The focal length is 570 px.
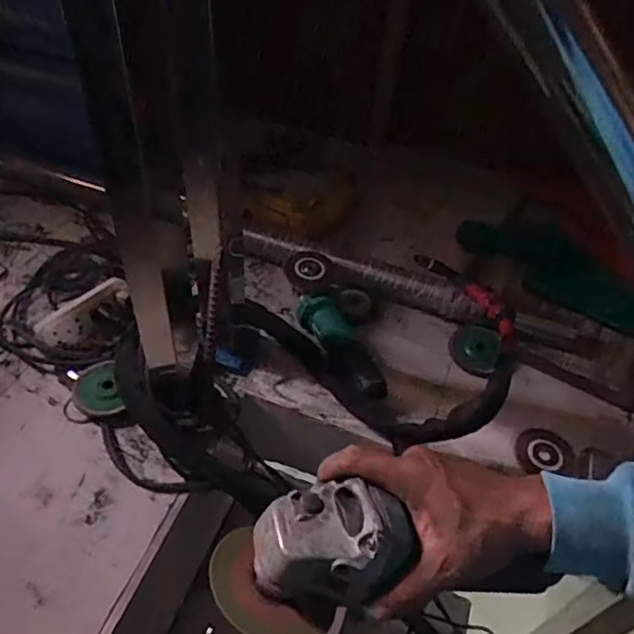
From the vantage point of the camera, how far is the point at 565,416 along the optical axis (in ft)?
2.95

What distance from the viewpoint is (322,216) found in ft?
4.26

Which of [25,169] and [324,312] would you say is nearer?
[324,312]

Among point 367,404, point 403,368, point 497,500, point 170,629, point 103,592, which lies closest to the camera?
point 497,500

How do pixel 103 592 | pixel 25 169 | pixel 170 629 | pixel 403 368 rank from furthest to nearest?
1. pixel 25 169
2. pixel 403 368
3. pixel 170 629
4. pixel 103 592

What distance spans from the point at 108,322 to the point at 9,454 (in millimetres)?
245

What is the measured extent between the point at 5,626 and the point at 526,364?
0.81 meters

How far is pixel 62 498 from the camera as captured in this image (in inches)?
29.25

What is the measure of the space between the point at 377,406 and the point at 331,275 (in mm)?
268

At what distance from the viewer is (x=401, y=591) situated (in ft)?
1.19

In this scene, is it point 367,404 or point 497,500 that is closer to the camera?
point 497,500

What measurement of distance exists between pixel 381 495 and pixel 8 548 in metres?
0.55

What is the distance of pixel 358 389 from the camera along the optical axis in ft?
2.82

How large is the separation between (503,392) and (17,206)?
0.99m

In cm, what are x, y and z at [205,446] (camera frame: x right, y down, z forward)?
(-15.6, 18.1, 79.2)

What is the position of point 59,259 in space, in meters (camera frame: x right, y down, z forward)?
(-0.478, -0.106, 1.057)

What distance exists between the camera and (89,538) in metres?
0.71

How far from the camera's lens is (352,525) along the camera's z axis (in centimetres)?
37.4

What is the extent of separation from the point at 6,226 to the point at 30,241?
62mm

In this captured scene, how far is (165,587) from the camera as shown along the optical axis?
73.9cm

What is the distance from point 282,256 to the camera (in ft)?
3.56

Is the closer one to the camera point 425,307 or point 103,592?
point 103,592

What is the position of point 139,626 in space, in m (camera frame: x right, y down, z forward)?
(-0.224, 0.390, 0.715)
